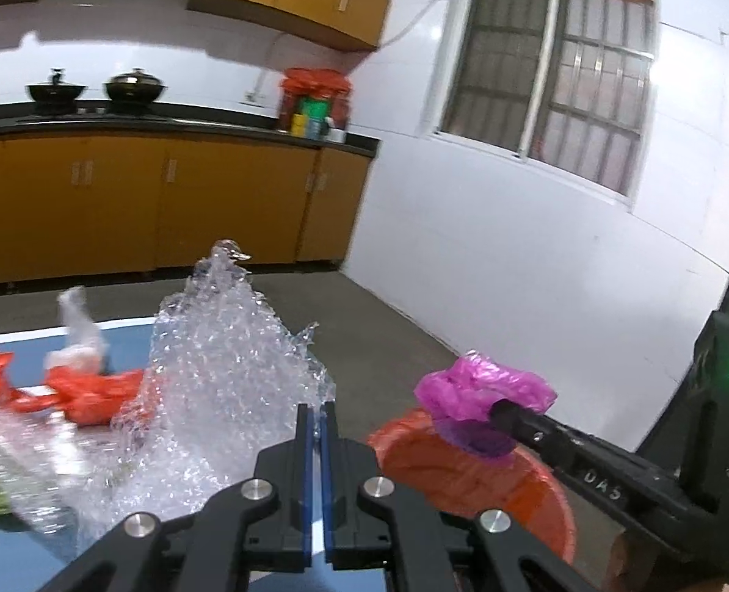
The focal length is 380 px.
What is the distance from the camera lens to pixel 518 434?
0.183m

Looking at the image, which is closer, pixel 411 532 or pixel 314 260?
pixel 411 532

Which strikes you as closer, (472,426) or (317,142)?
(472,426)

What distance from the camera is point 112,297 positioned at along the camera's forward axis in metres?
1.378

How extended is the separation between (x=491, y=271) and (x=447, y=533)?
168.0 centimetres

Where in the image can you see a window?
(550, 66)

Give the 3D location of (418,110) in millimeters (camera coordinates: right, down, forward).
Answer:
(319, -1014, 1862)

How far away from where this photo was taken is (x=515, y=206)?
153.5 cm

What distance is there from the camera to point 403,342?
5.827 feet

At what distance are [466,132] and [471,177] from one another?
41.7cm

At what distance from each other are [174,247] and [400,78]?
5.123ft

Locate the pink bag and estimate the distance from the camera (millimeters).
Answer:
(483,395), 202 millimeters

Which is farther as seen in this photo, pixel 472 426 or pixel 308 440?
pixel 472 426

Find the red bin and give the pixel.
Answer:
(471,487)

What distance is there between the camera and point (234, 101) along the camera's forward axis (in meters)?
1.961

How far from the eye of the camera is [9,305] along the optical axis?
1.056m

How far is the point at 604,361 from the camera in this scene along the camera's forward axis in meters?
1.261

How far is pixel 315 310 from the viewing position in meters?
1.820

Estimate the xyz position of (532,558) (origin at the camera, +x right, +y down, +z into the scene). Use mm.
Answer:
(35, 49, 54)

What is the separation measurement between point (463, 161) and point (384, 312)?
897 mm
